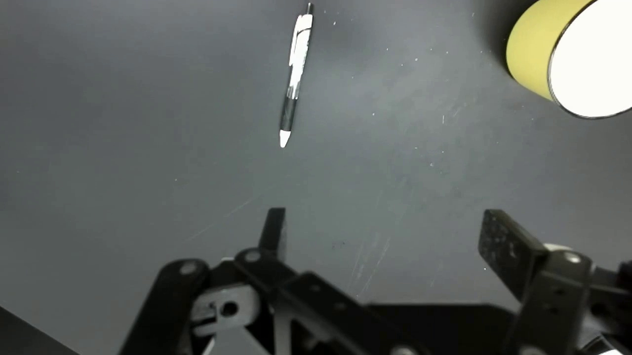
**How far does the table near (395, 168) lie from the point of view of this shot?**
Around 401mm.

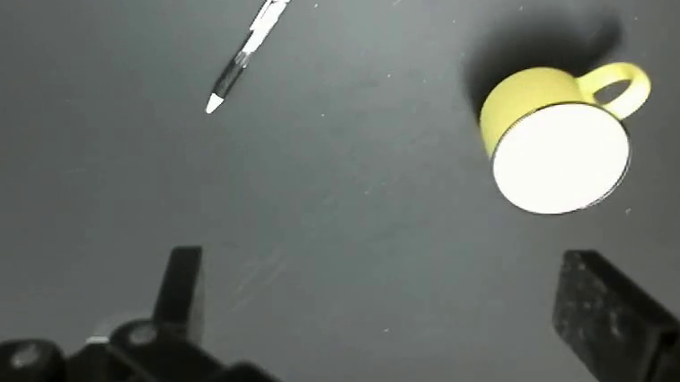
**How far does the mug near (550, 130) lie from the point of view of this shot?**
Around 486mm.

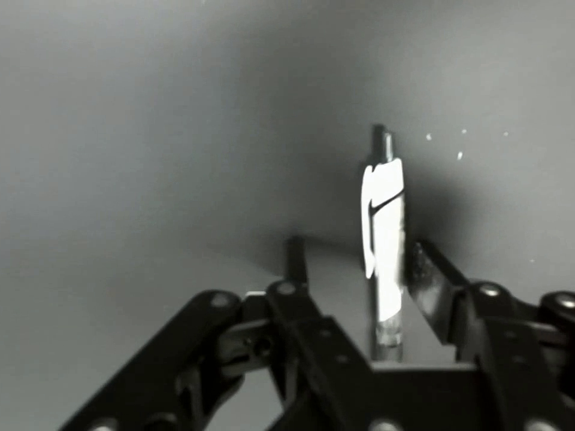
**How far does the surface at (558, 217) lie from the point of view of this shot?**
Around 162mm.

